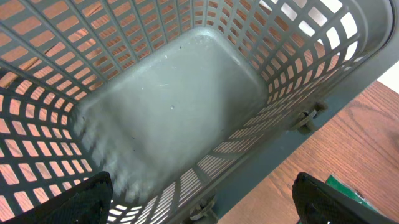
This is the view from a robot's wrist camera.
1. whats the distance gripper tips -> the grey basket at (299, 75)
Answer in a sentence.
From the end effector fingertips to the grey basket at (299, 75) it is 29.5 cm.
